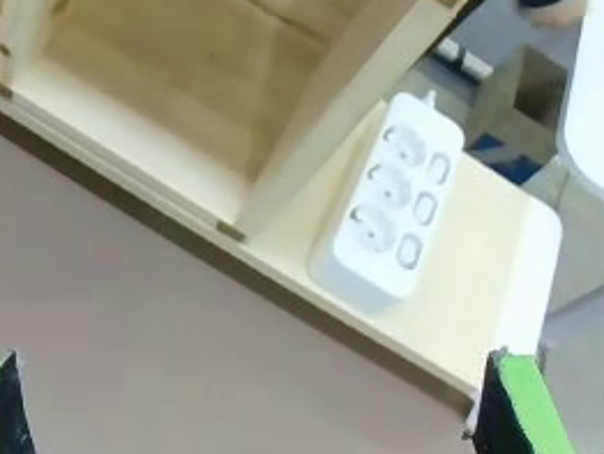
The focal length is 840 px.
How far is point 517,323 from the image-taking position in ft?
2.186

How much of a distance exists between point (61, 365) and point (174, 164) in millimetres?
160

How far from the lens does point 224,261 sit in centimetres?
63.6

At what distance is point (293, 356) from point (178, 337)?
0.297ft

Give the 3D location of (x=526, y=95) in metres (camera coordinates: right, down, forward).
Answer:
(0.573, -0.324, 2.050)

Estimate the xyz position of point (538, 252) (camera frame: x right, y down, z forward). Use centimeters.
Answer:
(20.7, 2.4, 71.3)

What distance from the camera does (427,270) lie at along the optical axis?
2.138 ft

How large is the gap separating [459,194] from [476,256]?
5.8 centimetres

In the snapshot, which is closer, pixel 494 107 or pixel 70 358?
pixel 70 358

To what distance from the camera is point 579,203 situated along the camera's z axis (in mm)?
2173

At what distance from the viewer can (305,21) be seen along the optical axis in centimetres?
64.8

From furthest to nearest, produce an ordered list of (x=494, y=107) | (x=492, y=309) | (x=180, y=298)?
(x=494, y=107) > (x=492, y=309) > (x=180, y=298)

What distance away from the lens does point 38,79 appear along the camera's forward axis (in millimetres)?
553

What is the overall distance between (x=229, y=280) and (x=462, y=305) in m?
0.184

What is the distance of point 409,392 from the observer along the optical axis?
0.657 meters

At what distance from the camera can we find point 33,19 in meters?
0.490

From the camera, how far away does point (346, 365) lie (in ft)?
2.117

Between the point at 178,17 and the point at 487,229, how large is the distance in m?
0.310

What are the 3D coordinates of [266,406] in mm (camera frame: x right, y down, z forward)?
(-25, 132, 603)

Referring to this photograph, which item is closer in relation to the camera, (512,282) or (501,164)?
(512,282)

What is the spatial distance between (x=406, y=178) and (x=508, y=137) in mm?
1546

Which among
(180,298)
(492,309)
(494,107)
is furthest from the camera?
(494,107)

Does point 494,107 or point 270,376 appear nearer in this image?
point 270,376
